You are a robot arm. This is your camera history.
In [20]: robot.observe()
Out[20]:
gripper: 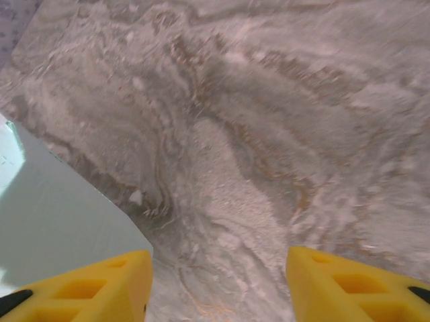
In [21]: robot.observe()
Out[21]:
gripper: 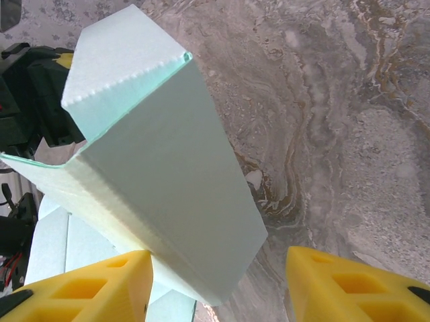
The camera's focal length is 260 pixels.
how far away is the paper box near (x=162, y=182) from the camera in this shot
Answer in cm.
About 7.9 cm
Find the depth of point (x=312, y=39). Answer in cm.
About 29.8 cm
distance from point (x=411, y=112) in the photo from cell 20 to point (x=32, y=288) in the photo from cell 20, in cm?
About 29.5 cm
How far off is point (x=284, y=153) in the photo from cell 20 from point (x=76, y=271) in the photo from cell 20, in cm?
About 23.1 cm
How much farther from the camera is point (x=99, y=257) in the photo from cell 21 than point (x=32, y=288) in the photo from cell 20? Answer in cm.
12.6 cm
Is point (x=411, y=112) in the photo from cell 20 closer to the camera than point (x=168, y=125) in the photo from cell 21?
No
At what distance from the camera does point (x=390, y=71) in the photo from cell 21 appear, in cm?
About 23.6 cm
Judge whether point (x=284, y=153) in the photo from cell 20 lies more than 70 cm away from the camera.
No
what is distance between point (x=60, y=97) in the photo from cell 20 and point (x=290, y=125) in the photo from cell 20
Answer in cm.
About 41.4 cm
